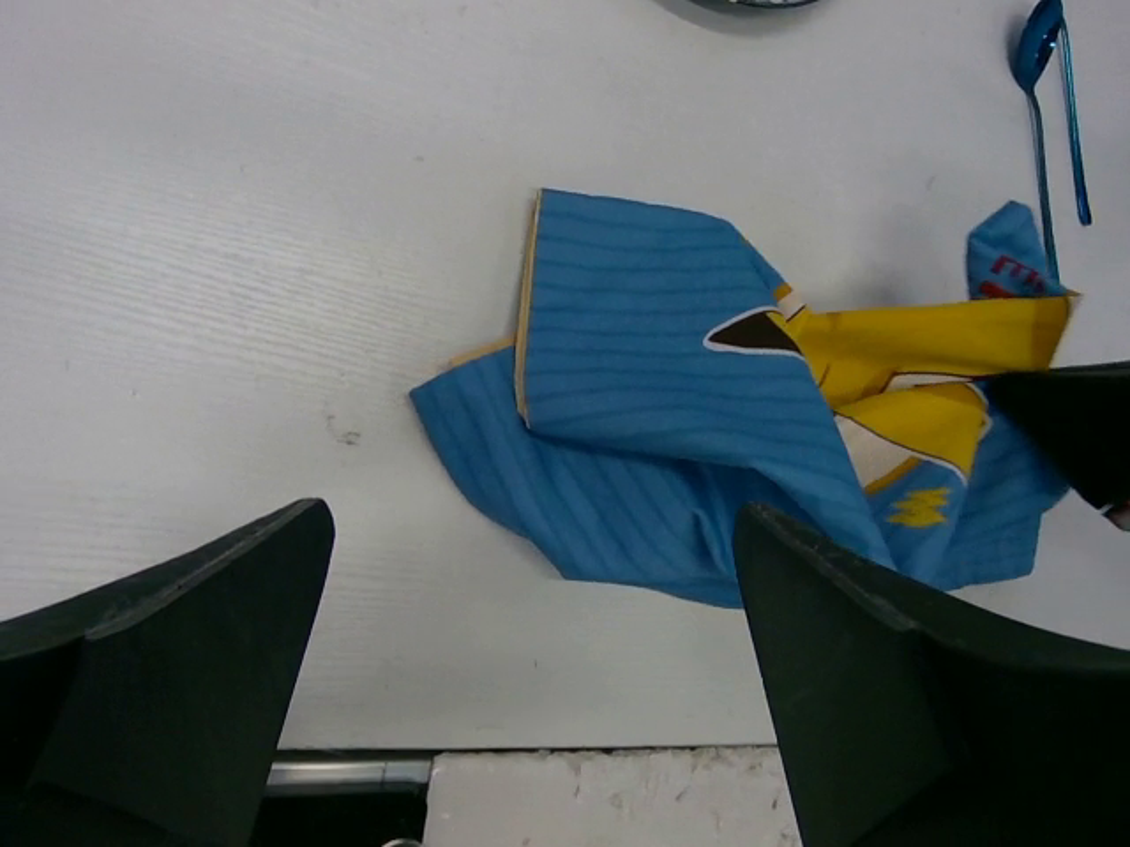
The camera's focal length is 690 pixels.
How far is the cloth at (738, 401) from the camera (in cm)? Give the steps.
Real size ≈ 28.0 cm
Endpoints: (412, 392), (989, 408)
Size in pixels = √((989 − 412)² + (408 − 392)²) = 577 px
Depth = focal length × real size ÷ size in pixels = 690 × 28.0 ÷ 577 = 33.5 cm
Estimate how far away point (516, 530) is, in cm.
32.3
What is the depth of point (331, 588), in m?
0.295
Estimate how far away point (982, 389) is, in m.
0.341
